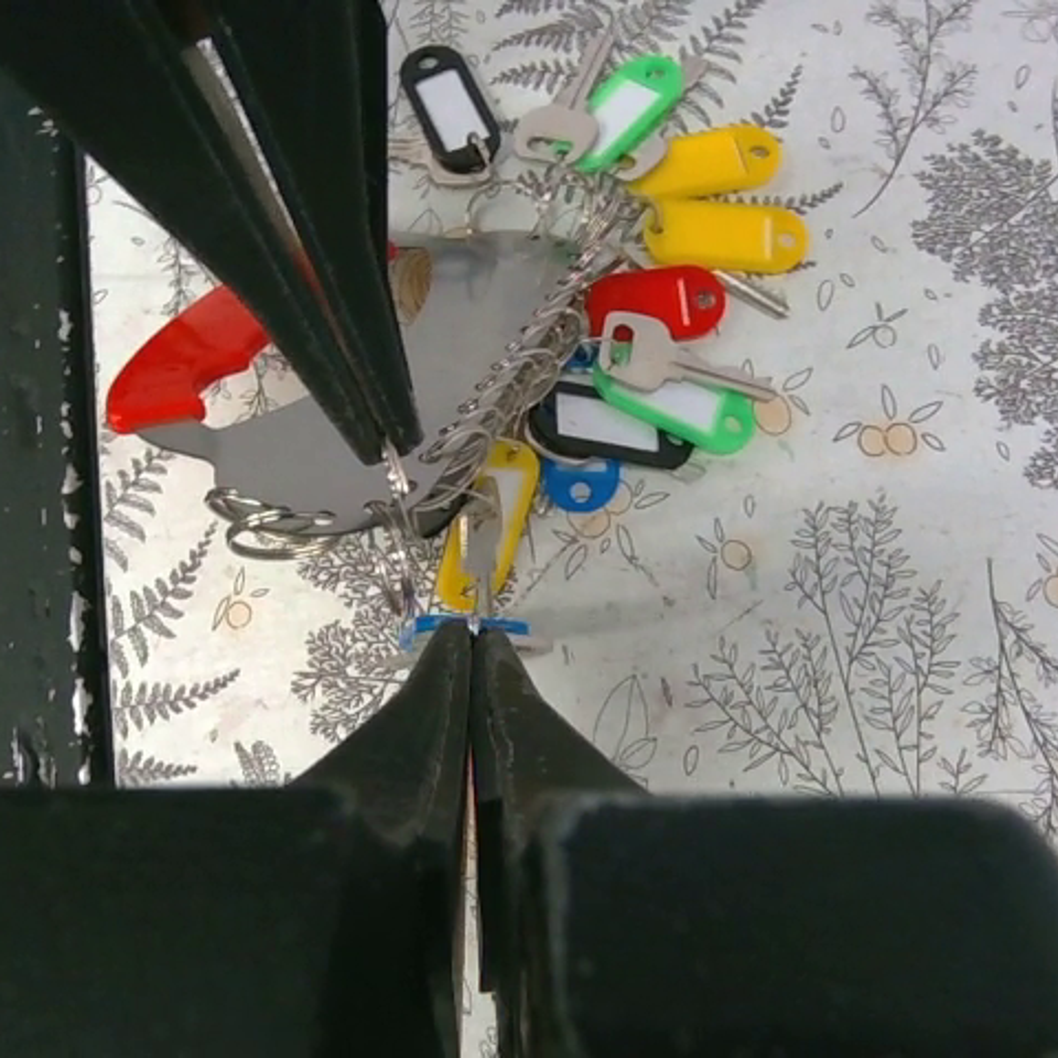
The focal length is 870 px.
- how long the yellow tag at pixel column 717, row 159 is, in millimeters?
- Looks like 40 millimeters.
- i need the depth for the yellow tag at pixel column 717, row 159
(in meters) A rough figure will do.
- The yellow tag at pixel column 717, row 159 sits about 0.26 meters away.
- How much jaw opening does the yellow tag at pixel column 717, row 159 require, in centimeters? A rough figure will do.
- About 2 centimeters, judging by the image.
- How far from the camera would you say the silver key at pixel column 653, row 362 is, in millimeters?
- About 246 millimeters.
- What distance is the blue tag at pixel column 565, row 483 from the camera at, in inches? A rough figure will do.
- Estimated at 10 inches.
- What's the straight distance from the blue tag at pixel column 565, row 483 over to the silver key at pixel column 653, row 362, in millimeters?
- Close to 43 millimeters.
